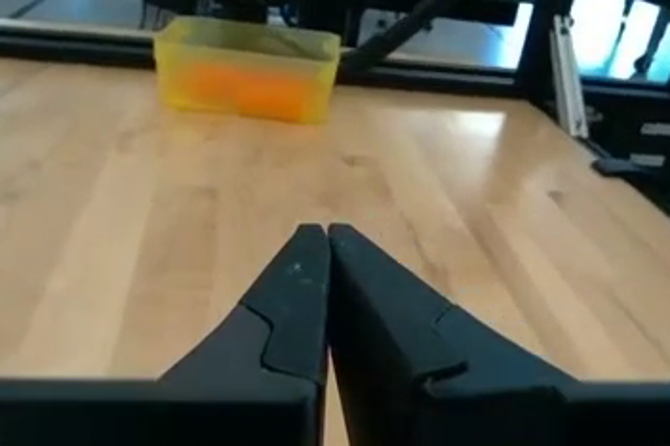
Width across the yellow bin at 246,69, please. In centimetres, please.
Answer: 17.1
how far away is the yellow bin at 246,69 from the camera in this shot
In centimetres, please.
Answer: 58.2
